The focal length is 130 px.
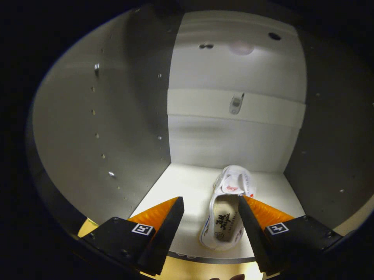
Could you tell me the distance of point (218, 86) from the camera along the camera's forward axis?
25.2 centimetres

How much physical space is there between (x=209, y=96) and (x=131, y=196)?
0.28m

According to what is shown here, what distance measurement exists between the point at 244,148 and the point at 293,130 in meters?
0.14

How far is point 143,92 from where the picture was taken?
0.667 ft

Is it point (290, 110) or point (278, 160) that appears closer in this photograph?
point (290, 110)

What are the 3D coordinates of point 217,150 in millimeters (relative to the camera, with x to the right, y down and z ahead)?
(76, 30, 313)

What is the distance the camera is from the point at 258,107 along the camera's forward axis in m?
0.24

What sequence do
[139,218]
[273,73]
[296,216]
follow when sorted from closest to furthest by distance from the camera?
[139,218]
[296,216]
[273,73]

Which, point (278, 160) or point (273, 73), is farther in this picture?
point (278, 160)

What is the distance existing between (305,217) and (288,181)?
27.0 cm

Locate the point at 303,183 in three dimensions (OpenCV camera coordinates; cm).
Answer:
(24.0, 10.7, 16.8)

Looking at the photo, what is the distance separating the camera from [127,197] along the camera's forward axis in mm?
177

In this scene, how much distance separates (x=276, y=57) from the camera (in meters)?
0.18

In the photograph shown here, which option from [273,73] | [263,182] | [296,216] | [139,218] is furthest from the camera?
[263,182]

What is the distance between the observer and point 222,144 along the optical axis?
0.992 feet

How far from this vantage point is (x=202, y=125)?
29.9cm

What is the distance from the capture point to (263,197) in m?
0.20

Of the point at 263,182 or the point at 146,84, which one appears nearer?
the point at 146,84

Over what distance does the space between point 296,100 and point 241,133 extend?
0.17 meters

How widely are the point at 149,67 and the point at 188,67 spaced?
101mm

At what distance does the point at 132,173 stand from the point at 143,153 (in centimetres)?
5.0

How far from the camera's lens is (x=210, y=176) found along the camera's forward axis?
299 mm

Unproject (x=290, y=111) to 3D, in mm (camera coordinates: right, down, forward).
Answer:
(232, -83, 216)
